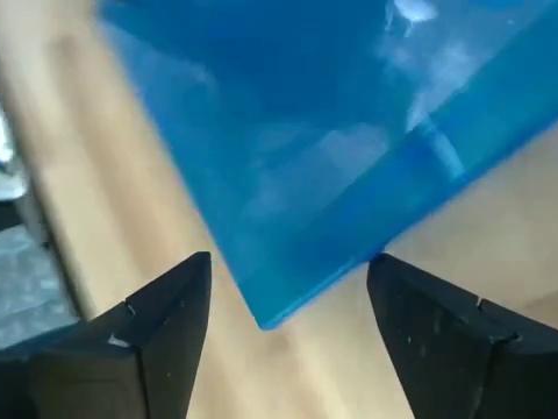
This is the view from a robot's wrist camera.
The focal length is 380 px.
Quick one: the spot at pixel (476,305) nearer the lens than the spot at pixel (26,399)? Reply YES or NO.
NO
Distance to the spot at pixel (191,264) exceeds distance to the spot at pixel (530,325) by how much? Tell me briefly.
The spot at pixel (191,264) is 0.026 meters farther back.
the spot at pixel (163,258) or the spot at pixel (464,359) nearer to camera
Tell me briefly.
That's the spot at pixel (464,359).
